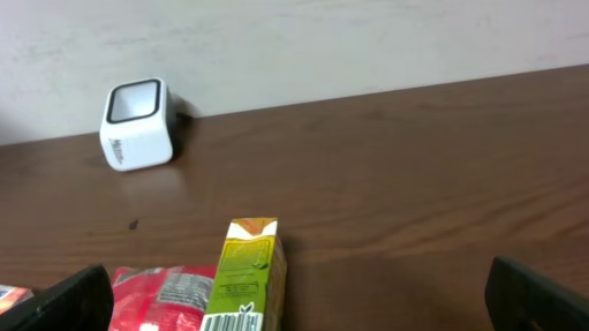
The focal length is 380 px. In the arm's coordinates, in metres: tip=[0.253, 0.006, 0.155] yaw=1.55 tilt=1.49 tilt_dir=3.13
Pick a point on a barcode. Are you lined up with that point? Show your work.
Barcode: at (229, 328)
Spot straight below the gripper: below the image
Gap right in the image ≈ -0.055 m
Gap up in the image ≈ 0.074 m
Image right, in the arm's axes = (cos(yaw), sin(yaw)) = (cos(1.55), sin(1.55)) = (0.021, 1.000)
Image up, in the arm's axes = (-sin(yaw), cos(yaw)) = (-1.000, 0.021)
Move = gap right * image right + gap up * image up = -0.055 * (0.021, 1.000) + 0.074 * (-1.000, 0.021) = (-0.075, -0.053) m
Target = tip + move = (0.253, 0.006) + (-0.075, -0.053) = (0.178, -0.047) m
Length of the move = sqrt((-0.075)^2 + (-0.053)^2) = 0.092 m
Lined up (within 0.02 m)? 0.092 >= 0.02, so no
